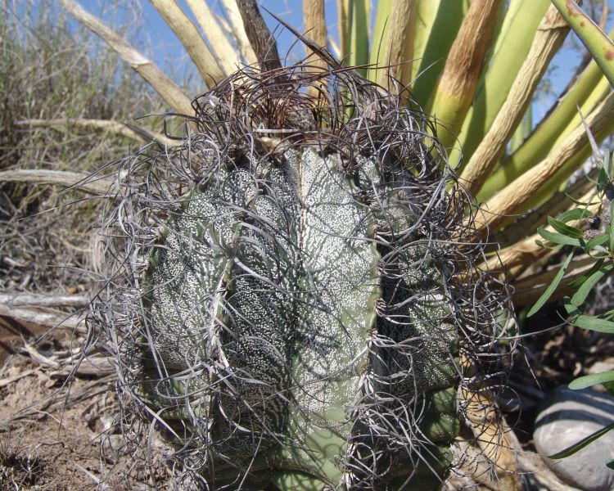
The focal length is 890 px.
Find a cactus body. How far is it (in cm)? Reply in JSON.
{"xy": [299, 313], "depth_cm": 51.2}
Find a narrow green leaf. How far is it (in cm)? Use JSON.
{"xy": [550, 287], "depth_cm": 53.0}
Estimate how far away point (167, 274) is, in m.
0.518
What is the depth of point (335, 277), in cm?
50.9
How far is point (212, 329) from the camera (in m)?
0.483
